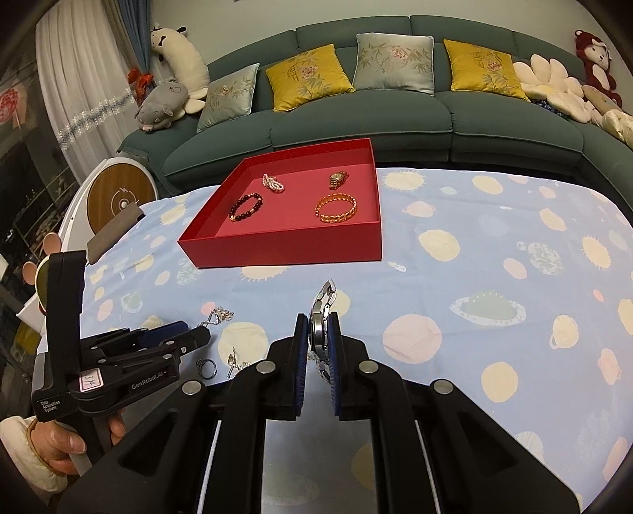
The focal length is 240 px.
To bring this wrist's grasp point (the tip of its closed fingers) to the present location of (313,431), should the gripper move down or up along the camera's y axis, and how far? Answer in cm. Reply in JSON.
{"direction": "down", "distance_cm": 8.9}

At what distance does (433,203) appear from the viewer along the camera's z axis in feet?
0.945

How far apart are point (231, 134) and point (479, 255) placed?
110.1 cm

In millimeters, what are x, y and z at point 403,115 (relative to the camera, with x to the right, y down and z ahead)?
(311, -505, 726)

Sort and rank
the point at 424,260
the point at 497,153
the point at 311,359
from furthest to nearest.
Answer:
the point at 497,153, the point at 424,260, the point at 311,359

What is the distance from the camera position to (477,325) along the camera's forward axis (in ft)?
0.547

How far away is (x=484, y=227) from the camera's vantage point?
0.238 meters

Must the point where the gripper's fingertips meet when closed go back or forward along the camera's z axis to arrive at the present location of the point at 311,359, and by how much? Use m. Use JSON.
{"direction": "forward", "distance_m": 0.057}

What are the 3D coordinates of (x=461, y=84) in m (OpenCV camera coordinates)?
(0.689, -0.822, 0.790)

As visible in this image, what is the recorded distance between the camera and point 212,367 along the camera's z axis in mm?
196

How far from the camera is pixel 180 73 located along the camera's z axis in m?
1.244

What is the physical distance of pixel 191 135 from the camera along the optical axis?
1245 millimetres

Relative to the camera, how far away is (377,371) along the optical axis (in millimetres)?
75

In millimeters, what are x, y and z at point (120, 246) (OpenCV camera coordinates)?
(-468, -25, 440)

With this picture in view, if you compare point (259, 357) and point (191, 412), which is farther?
point (259, 357)

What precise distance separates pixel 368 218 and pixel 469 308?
0.164 meters

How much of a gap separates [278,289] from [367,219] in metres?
0.138

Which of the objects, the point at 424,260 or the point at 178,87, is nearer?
the point at 424,260

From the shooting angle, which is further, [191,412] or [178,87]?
[178,87]

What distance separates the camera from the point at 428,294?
202mm

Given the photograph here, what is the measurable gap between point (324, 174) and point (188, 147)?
1.042 m

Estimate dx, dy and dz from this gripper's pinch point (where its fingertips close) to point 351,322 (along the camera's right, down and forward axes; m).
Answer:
(0.028, 0.020, 0.073)

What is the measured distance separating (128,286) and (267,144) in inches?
30.98

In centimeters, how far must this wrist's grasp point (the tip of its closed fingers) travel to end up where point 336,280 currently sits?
11.2

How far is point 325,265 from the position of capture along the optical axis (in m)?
0.256

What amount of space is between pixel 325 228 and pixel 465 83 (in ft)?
3.924

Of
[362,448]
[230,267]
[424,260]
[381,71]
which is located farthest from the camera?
[381,71]
